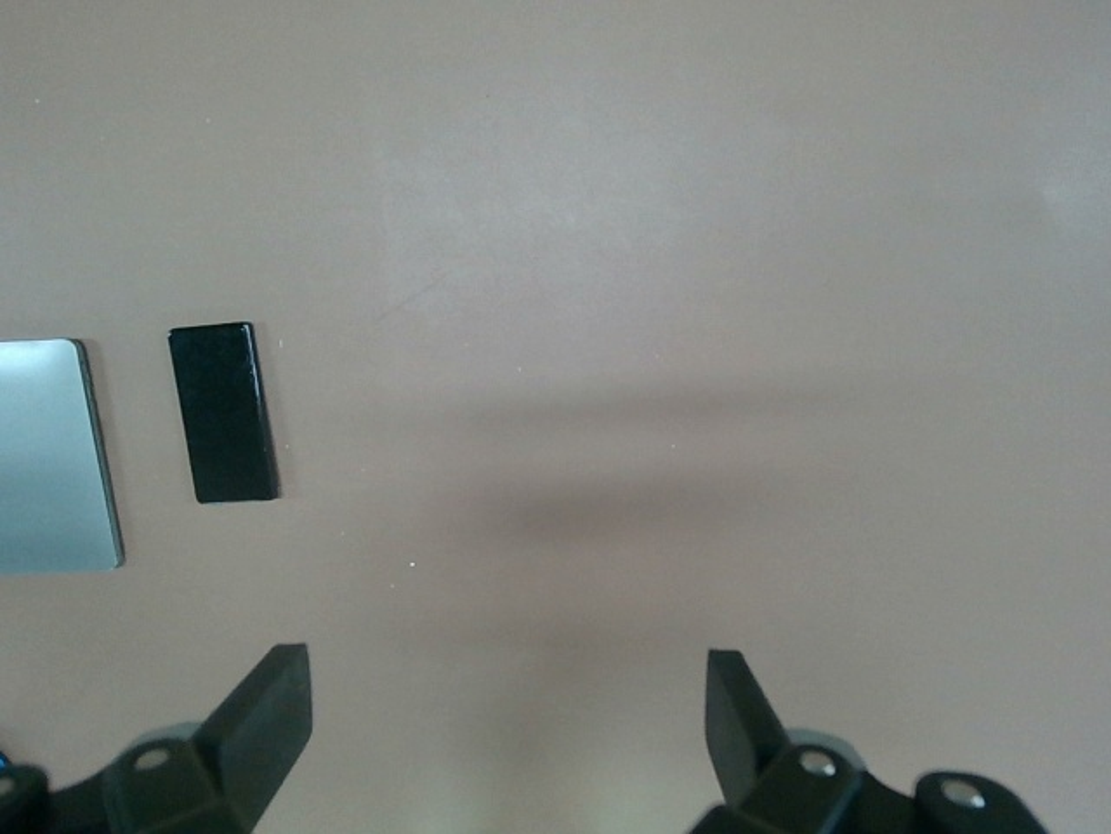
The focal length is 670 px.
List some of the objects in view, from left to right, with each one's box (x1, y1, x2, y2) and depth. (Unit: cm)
- silver tablet: [0, 339, 122, 573], 60.4 cm
- black smartphone: [168, 321, 278, 504], 58.0 cm

